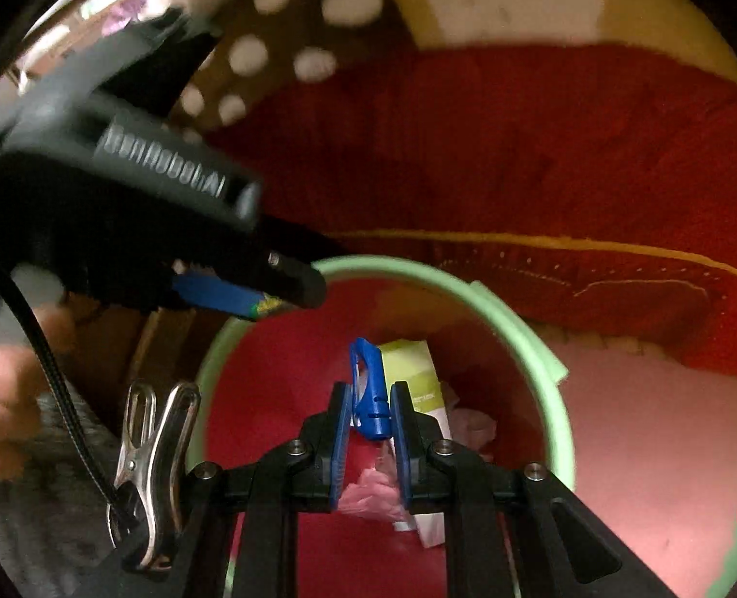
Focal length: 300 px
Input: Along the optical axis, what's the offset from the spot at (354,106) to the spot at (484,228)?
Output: 5.4cm
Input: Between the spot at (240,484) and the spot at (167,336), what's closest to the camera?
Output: the spot at (240,484)
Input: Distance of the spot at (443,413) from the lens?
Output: 24.1cm
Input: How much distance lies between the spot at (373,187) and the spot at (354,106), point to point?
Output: 7.0cm
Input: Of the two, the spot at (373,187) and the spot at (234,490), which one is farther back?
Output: the spot at (373,187)
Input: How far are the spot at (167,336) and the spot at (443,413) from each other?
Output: 28.4cm
